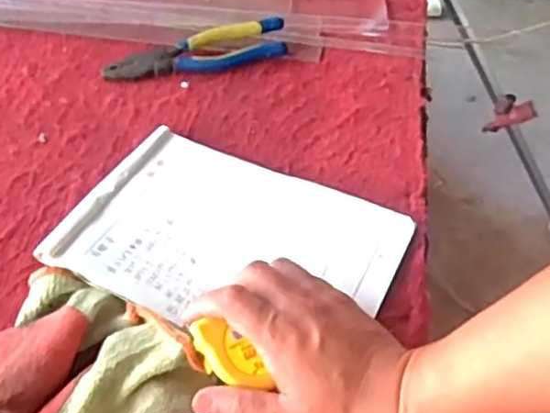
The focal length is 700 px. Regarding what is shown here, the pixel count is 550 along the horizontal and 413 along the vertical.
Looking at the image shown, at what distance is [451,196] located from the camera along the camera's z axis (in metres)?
1.784

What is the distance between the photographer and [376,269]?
56.7 centimetres

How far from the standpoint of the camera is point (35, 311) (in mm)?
529

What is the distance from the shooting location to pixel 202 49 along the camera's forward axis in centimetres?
75.6

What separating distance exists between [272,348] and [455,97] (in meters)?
1.694

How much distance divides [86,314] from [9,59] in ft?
1.212

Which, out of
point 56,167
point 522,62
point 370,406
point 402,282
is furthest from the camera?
point 522,62

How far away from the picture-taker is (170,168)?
2.090 ft

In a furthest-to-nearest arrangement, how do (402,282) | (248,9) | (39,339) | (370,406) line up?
(248,9)
(402,282)
(39,339)
(370,406)

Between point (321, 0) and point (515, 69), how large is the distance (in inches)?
60.47

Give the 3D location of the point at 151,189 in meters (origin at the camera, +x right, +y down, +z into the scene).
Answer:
(-0.109, -0.015, 0.616)

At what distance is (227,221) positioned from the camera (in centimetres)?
60.2

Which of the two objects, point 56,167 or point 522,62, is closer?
point 56,167

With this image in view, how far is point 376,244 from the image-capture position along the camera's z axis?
1.897ft

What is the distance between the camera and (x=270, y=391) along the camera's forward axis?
1.564 feet

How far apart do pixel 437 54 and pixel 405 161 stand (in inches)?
59.73

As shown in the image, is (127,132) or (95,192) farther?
(127,132)

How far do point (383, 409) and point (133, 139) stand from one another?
1.213 feet

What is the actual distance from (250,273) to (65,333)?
0.140m

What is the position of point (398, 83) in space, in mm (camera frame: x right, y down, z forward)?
(129, -129, 724)

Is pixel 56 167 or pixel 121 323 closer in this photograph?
pixel 121 323

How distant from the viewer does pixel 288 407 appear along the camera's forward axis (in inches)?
17.70

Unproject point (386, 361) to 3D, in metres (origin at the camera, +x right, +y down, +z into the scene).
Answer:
(0.074, 0.102, 0.462)
